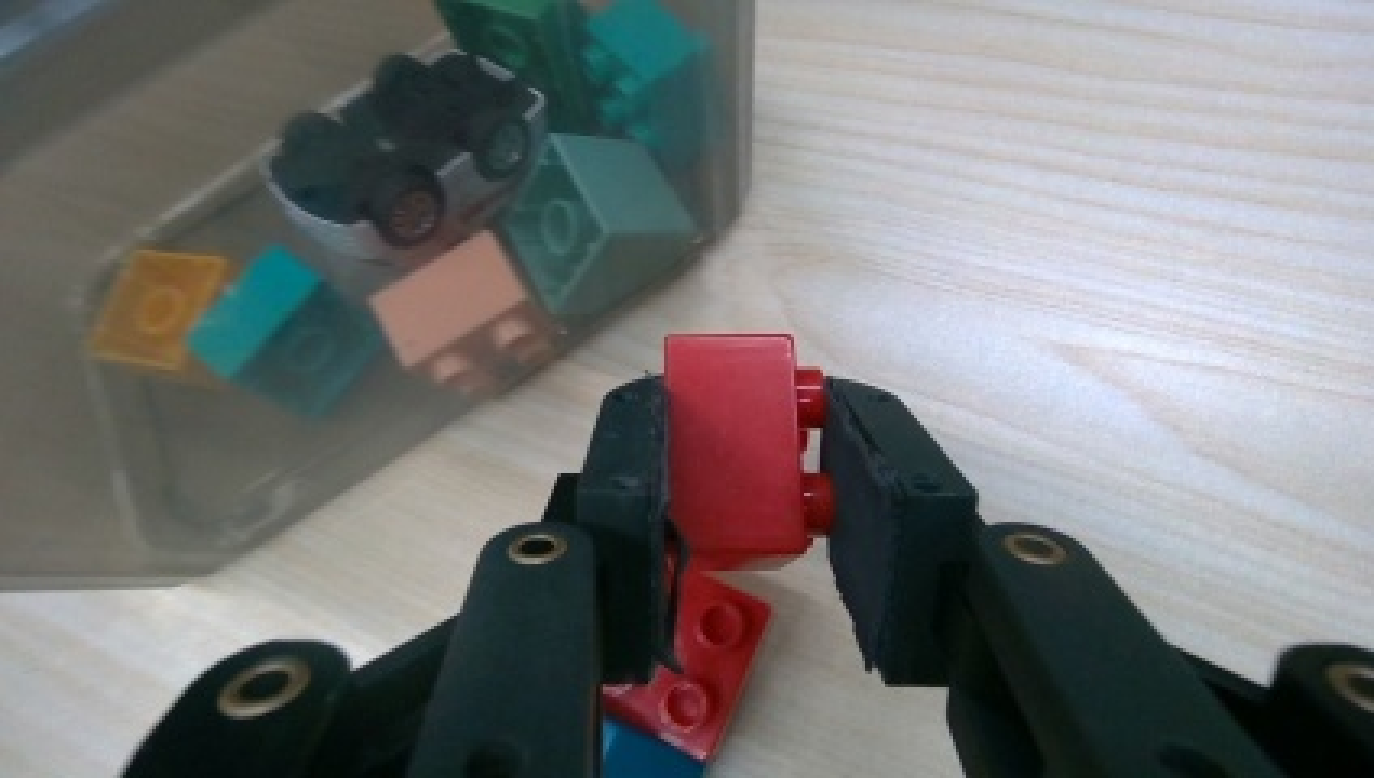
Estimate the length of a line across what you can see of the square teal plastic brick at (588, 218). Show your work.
True size ≈ 3.5 cm
Endpoints: (521, 264), (659, 172)
Size in pixels = √((659 - 521)² + (264 - 172)²) = 166 px
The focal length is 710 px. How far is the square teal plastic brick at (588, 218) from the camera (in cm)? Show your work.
Distance = focal length × true size / size in pixels = 710 × 3.5 / 166 = 15.0 cm
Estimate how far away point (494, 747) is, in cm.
4.8
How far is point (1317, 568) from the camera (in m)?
0.142
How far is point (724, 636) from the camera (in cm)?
13.9
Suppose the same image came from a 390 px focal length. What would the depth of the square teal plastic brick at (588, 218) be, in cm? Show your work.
Distance = focal length × true size / size in pixels = 390 × 3.5 / 166 = 8.2 cm
